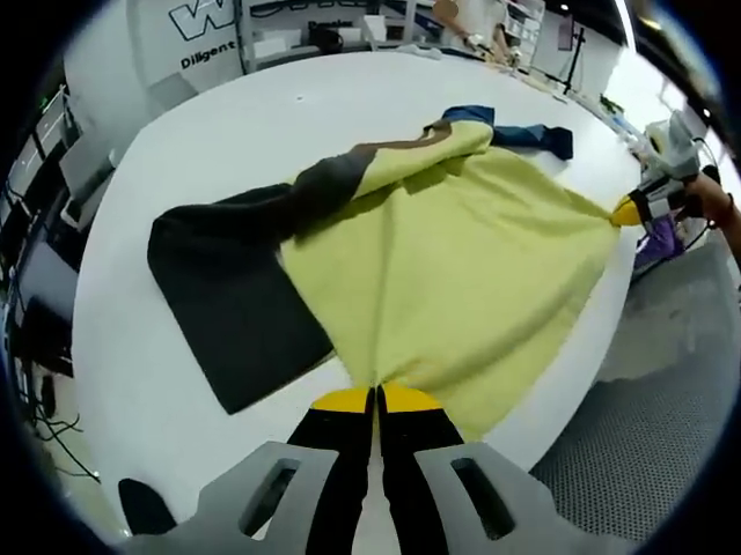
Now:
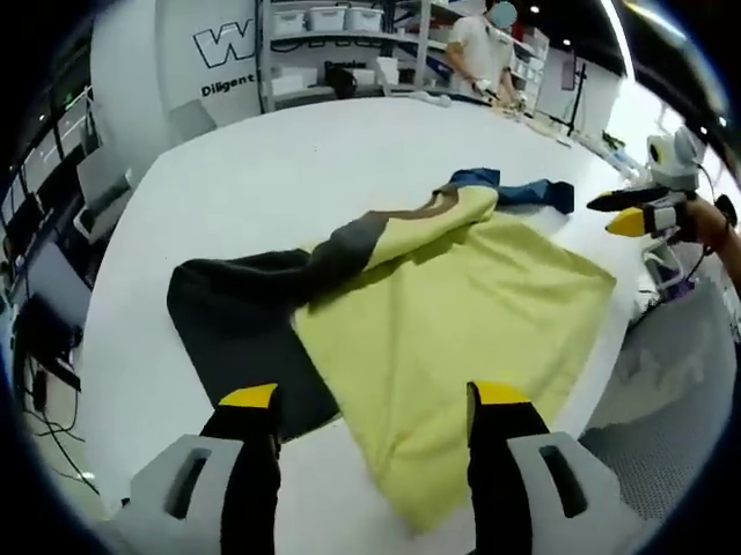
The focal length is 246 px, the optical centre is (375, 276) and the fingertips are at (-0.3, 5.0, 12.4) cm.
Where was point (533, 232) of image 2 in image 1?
[531, 168]
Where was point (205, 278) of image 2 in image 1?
[186, 223]
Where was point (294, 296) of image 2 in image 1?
[279, 229]
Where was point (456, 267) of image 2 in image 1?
[452, 197]
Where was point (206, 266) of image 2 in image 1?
[186, 211]
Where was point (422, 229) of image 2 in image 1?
[413, 158]
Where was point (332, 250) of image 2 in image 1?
[317, 178]
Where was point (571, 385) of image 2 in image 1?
[575, 319]
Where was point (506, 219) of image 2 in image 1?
[503, 153]
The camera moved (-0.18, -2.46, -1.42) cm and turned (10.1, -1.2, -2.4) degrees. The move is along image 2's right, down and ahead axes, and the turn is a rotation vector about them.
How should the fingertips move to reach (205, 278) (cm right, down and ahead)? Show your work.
In image 1: (186, 223)
Lens distortion: too large to triangulate
Depth ≈ 18.5 cm
Right of the camera ≈ -15.4 cm
Down from the camera ≈ 0.1 cm
Offset = (right, down, depth) − fingertips = (-15.4, 0.1, 18.5) − (-0.3, 5.0, 12.4) = (-15.1, -4.9, 6.1) cm
Between the fingers? no
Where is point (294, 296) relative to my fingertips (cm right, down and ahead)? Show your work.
In image 1: (279, 229)
Lens distortion: too large to triangulate
Depth ≈ 19.6 cm
Right of the camera ≈ -6.7 cm
Down from the camera ≈ 1.6 cm
Offset = (right, down, depth) − fingertips = (-6.7, 1.6, 19.6) − (-0.3, 5.0, 12.4) = (-6.4, -3.4, 7.2) cm
Between the fingers? no
